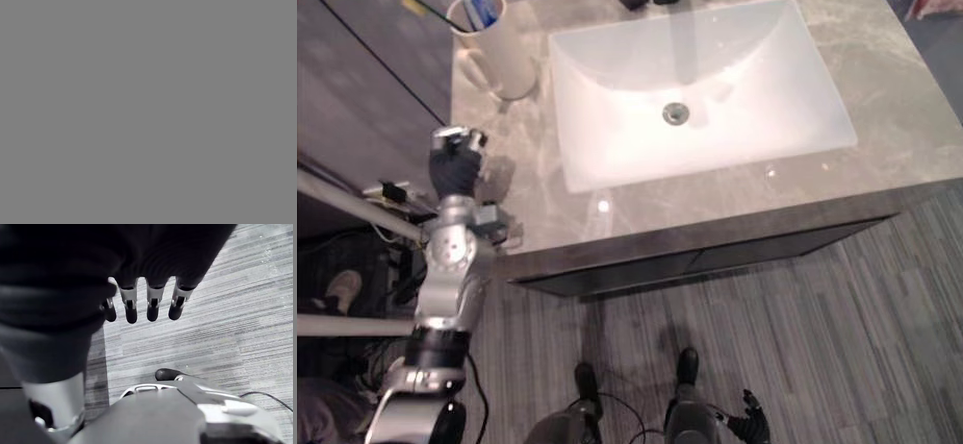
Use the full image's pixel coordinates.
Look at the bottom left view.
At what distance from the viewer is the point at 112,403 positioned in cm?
59.5

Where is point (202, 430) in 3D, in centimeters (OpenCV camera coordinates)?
(3.8, 6.5, 9.3)

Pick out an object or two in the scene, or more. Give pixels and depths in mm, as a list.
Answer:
- floor [219, 329]: 559 mm

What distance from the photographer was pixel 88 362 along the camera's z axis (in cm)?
67.4

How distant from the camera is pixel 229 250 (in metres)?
0.609

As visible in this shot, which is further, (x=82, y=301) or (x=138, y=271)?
(x=138, y=271)

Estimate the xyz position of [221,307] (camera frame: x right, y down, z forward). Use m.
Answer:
(0.302, -0.104, 0.573)

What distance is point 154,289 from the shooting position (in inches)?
4.70

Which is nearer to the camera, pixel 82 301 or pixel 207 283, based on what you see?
pixel 82 301

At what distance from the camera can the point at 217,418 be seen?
4.25 inches

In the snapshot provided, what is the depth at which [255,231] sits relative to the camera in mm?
594

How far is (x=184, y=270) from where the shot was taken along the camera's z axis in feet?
0.251

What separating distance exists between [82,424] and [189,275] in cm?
9.8

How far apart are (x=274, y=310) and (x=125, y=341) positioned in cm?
59.0

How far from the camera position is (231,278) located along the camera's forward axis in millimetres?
585

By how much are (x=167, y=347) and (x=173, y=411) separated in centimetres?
49.7

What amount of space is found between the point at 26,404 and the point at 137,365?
1.267ft

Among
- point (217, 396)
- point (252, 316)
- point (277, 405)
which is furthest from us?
point (252, 316)
